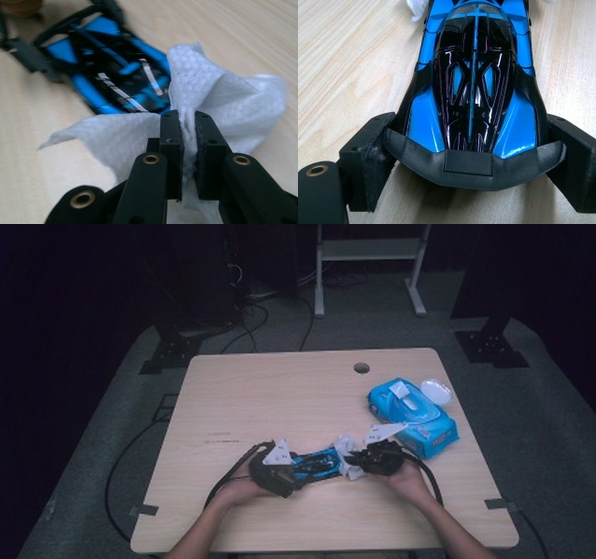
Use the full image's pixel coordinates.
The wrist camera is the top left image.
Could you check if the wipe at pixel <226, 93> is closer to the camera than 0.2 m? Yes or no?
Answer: yes
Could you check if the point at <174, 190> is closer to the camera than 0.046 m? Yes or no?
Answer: no
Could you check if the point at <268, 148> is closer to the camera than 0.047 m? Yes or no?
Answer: no
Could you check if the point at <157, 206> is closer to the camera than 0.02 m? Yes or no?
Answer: no
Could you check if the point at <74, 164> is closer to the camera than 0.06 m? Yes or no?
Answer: no
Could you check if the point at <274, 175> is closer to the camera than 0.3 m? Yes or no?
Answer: yes
